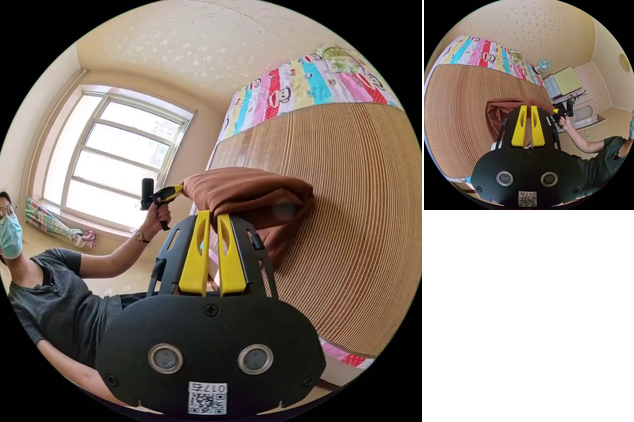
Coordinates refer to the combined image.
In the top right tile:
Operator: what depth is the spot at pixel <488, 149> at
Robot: 27.7 cm
